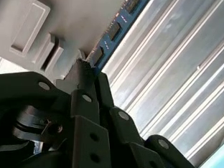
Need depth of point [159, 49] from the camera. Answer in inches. Approx. 13 in.
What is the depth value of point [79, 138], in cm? Approx. 9 cm.
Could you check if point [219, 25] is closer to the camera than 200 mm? Nope.
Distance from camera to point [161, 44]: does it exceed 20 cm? Yep.
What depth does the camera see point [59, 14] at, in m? Approx. 0.28 m.
